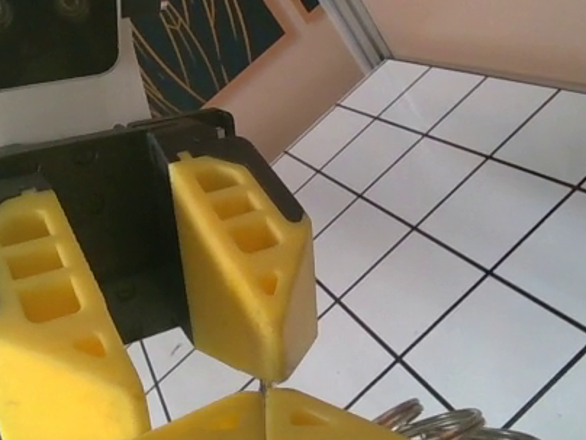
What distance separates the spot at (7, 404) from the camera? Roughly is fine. Around 4 in.
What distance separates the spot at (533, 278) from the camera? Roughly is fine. Around 17 in.
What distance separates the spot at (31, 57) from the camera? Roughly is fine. Around 6 in.
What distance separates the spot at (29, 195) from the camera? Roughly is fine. Around 5 in.
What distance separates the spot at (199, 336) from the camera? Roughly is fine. Around 6 in.
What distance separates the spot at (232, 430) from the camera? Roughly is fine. Around 3 in.
